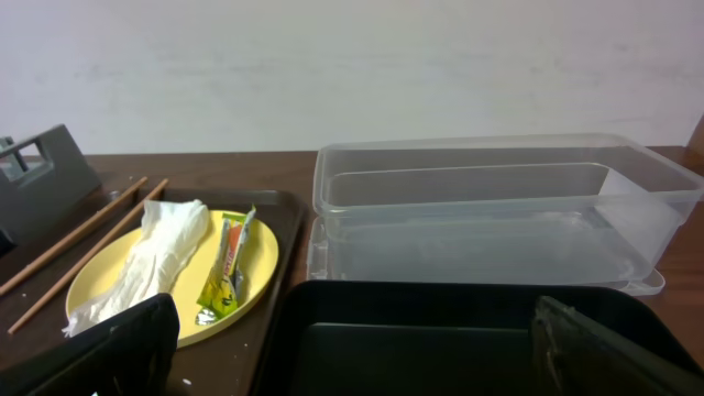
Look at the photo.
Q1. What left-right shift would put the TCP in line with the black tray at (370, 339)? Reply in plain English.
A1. Laterally, the black tray at (370, 339) lies away from the gripper tips by 16 mm right.

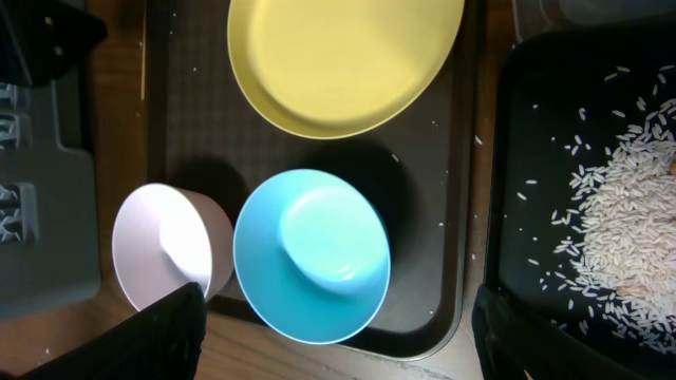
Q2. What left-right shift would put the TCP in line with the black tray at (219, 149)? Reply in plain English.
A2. Laterally, the black tray at (219, 149) lies away from the gripper tips by 110 mm left.

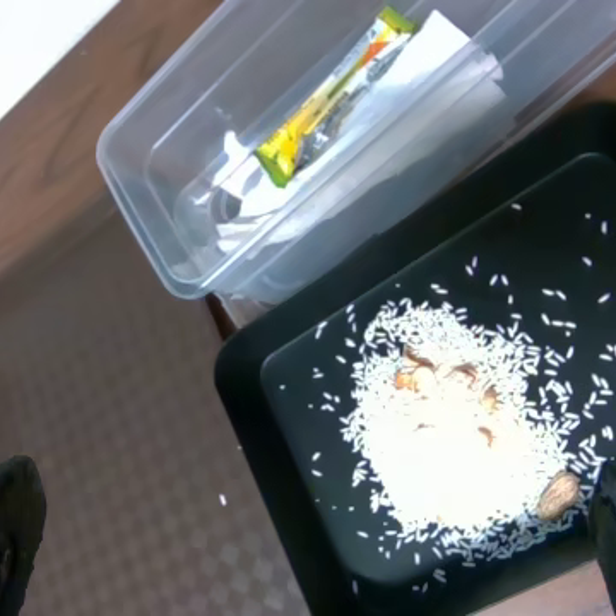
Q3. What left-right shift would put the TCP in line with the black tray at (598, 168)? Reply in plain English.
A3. Laterally, the black tray at (598, 168) lies away from the gripper tips by 159 mm right.

